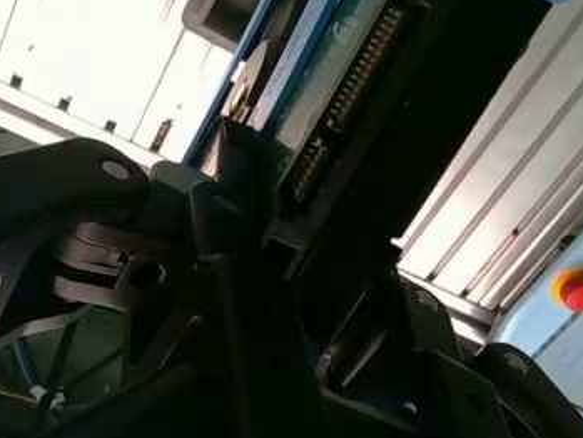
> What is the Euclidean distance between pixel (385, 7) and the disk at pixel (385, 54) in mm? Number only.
8
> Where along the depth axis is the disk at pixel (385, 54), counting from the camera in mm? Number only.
108
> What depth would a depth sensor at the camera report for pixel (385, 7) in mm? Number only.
109
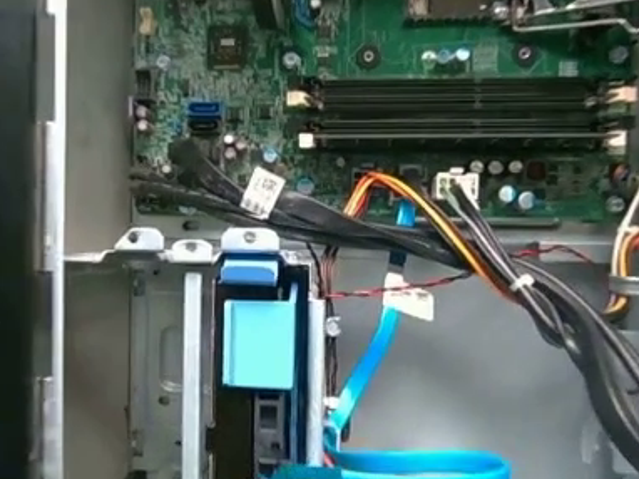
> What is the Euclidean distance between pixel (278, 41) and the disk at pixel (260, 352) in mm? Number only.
195
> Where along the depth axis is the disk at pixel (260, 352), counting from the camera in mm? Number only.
199
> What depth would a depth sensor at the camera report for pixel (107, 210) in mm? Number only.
299
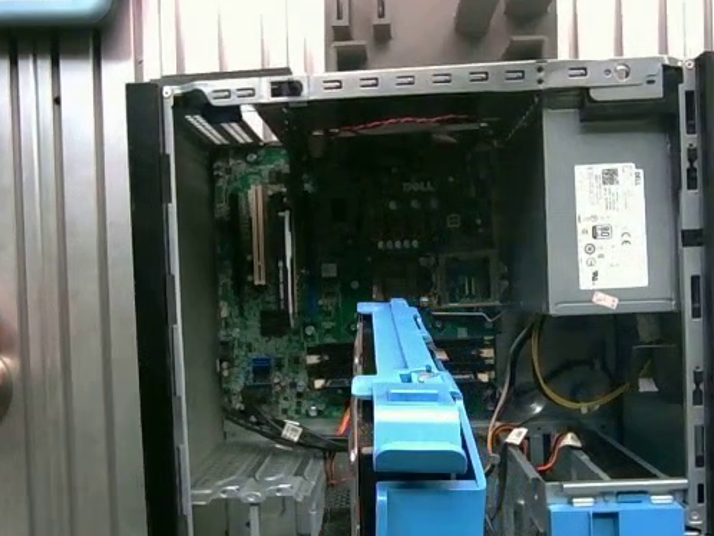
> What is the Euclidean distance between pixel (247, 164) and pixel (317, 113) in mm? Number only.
148
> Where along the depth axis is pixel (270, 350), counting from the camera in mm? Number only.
504
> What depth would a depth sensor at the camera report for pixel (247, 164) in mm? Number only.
510
